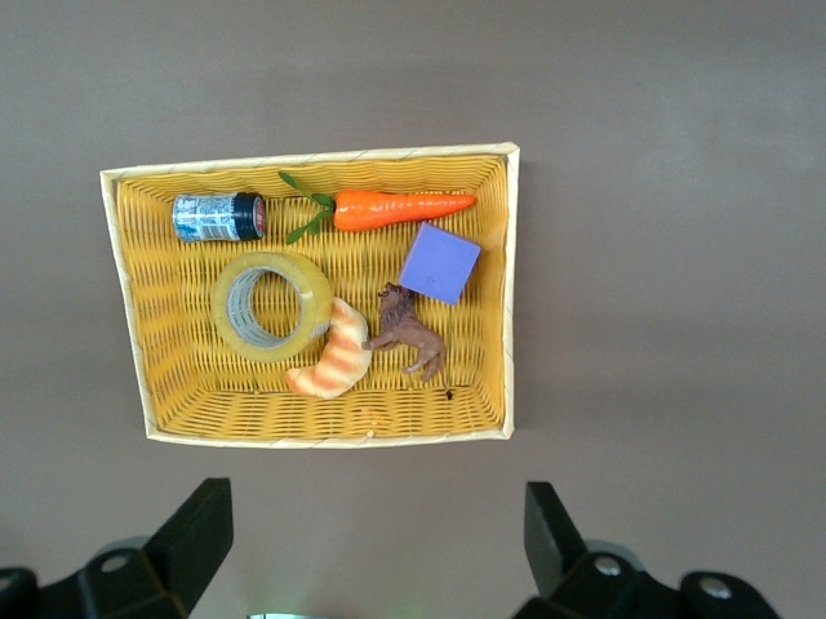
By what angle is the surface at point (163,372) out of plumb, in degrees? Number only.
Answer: 19
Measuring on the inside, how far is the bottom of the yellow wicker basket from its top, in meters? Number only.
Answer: 0.06
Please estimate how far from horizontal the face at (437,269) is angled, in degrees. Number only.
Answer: 1
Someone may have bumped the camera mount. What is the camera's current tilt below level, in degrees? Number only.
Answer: 78
